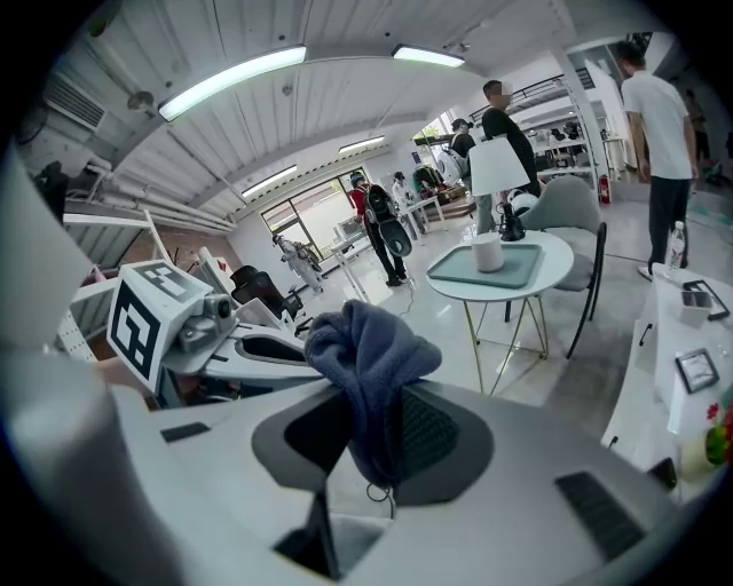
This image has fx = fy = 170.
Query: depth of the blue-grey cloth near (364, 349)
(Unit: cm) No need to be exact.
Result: 9 centimeters
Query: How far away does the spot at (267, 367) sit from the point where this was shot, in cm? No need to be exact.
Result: 11 centimeters
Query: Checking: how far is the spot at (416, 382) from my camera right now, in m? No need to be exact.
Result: 0.09 meters
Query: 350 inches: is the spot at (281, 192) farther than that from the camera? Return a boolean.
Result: false
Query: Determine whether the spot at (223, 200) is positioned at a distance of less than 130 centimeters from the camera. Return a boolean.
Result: false
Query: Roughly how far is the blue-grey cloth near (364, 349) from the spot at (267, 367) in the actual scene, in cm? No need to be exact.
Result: 8 centimeters
